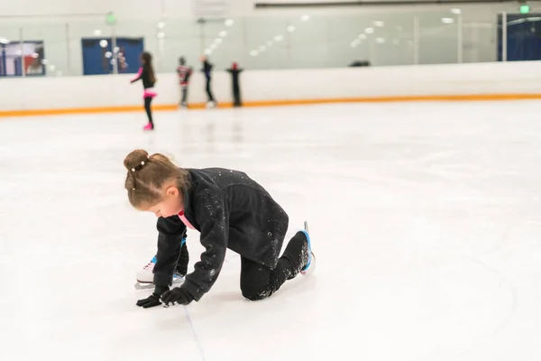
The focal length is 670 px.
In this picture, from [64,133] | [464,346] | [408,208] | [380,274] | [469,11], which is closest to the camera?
[464,346]

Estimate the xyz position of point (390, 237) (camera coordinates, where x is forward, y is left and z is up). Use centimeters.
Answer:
(308, -55, -26)

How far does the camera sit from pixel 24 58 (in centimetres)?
1425

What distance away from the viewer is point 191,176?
2.04 metres

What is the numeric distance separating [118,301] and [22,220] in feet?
5.38

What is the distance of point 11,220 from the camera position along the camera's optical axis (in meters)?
3.67

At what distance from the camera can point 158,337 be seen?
1.94m

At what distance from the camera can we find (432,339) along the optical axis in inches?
73.4

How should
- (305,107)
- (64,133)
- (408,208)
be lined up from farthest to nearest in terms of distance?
(305,107) → (64,133) → (408,208)

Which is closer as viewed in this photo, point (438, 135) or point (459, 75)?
point (438, 135)

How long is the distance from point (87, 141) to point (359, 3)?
10.7 meters

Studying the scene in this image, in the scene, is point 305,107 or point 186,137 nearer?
point 186,137

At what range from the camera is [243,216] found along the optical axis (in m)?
2.16

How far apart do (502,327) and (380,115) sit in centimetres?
946

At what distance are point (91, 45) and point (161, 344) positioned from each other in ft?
45.1

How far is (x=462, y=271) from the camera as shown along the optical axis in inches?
99.1

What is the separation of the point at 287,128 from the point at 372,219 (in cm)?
594

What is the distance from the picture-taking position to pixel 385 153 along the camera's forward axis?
20.3 feet

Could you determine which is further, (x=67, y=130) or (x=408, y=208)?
(x=67, y=130)

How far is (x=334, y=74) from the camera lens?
1544 cm

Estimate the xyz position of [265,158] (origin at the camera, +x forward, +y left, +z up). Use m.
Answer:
(6.04, 0.04, 0.20)

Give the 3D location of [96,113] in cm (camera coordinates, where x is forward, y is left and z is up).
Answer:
(1427, 370, 143)

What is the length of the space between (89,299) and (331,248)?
108 cm
